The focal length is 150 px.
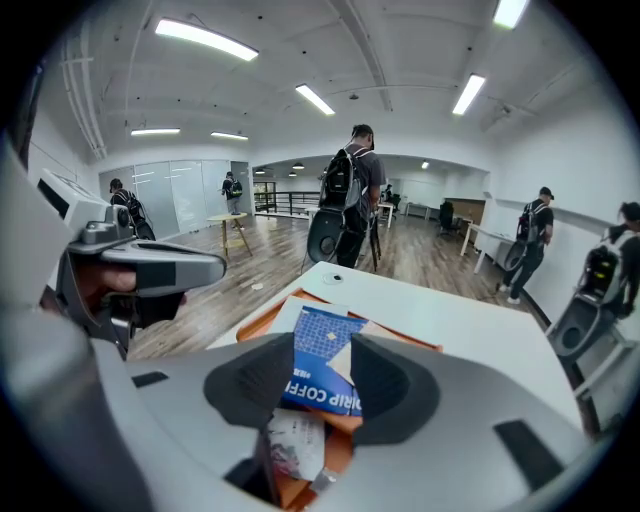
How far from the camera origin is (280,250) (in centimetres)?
263.3

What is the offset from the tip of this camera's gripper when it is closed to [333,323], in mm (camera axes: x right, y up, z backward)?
(22, -32, -84)

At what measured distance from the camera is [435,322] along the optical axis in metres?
0.282

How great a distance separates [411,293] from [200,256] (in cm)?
45.8

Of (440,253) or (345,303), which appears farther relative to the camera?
(440,253)

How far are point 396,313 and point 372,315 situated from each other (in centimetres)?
5.9

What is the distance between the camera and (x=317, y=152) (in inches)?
154.41

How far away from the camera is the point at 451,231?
3.911 metres

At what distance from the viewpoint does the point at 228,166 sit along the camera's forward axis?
4377mm

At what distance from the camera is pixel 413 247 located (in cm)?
291.4

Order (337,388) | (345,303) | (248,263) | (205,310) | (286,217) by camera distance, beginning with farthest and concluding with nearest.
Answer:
(286,217), (248,263), (205,310), (345,303), (337,388)

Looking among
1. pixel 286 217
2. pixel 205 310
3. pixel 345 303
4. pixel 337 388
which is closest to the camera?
pixel 337 388

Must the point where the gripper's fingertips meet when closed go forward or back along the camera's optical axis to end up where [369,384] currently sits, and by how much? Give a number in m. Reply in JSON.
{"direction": "back", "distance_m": 0.027}

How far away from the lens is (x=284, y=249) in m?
2.661

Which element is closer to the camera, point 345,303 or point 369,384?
point 369,384

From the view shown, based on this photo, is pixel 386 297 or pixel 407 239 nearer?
pixel 386 297

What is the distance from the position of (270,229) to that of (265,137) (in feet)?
11.246

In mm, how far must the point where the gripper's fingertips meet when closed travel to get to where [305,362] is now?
62

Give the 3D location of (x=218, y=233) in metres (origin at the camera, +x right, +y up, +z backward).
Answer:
(-2.828, 0.712, -3.638)

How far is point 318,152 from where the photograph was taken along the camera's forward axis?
12.827ft

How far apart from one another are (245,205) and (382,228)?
201.17 inches

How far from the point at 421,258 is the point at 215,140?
22.091ft

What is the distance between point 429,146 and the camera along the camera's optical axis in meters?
2.666

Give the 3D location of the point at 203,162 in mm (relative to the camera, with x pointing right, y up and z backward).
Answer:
(-3785, 3107, -3602)

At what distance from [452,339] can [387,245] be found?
116.30 inches

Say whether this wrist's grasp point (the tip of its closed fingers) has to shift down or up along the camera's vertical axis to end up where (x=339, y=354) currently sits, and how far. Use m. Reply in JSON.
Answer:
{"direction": "down", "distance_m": 0.051}

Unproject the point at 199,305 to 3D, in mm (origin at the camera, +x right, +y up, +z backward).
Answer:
(-1271, -479, -1283)
